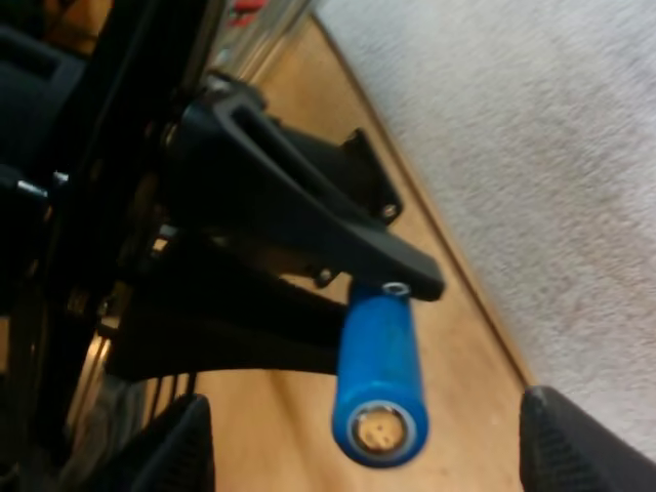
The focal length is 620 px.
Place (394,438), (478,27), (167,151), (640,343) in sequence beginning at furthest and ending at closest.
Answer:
1. (478,27)
2. (640,343)
3. (167,151)
4. (394,438)

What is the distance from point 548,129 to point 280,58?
26.9cm

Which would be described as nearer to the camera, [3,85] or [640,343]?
[3,85]

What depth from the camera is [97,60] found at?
0.135m

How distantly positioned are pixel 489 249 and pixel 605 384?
0.093 m

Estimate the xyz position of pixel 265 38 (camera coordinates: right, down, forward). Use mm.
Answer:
(-58, -182, 526)

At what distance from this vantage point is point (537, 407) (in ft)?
0.344

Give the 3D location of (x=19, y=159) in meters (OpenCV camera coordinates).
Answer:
(-0.066, -0.020, 0.131)

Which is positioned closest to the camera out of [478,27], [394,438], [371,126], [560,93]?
[394,438]

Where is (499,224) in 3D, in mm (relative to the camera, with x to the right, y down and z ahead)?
(90, -17, 343)

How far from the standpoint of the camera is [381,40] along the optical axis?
438 millimetres

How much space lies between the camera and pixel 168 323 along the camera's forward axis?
0.152m

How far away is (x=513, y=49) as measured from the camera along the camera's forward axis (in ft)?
1.170

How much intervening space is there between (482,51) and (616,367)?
7.74 inches

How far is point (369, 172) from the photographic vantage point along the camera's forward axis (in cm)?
41.6

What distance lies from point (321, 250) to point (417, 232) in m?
0.244

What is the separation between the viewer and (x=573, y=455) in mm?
90

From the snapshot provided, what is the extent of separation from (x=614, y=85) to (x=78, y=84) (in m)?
0.264

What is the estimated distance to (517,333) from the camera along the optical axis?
325 mm

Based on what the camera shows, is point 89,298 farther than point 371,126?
No

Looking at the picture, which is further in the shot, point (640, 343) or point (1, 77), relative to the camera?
point (640, 343)

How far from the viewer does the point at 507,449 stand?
0.318 m

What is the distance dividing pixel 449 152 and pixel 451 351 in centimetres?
11.9
